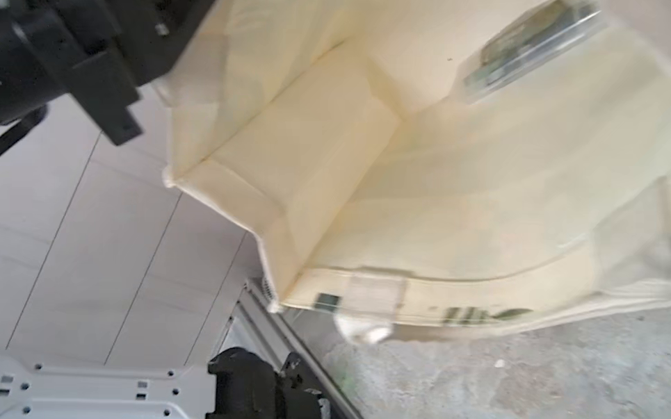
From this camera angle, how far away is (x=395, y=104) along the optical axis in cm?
38.8

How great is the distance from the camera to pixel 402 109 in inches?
15.26

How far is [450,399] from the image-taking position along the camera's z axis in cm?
43.8

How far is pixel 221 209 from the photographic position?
0.963 ft

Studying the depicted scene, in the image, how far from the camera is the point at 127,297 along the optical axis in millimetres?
758

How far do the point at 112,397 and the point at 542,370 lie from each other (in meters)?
0.376

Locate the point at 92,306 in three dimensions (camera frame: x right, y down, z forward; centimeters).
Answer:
(-37.7, 14.0, 73.8)

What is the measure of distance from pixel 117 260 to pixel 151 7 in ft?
1.963

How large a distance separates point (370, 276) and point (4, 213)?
0.598 m

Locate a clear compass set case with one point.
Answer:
[530,51]

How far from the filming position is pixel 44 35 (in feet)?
0.584

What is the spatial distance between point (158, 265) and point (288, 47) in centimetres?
54.4

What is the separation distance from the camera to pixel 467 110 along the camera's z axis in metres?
0.342

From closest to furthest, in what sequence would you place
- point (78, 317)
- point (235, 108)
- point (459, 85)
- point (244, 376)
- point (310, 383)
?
point (235, 108), point (459, 85), point (244, 376), point (310, 383), point (78, 317)

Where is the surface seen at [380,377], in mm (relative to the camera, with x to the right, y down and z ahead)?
(49, 172, 514)

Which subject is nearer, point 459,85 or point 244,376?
point 459,85

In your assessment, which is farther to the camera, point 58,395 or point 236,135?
point 58,395

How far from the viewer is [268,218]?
1.028 feet
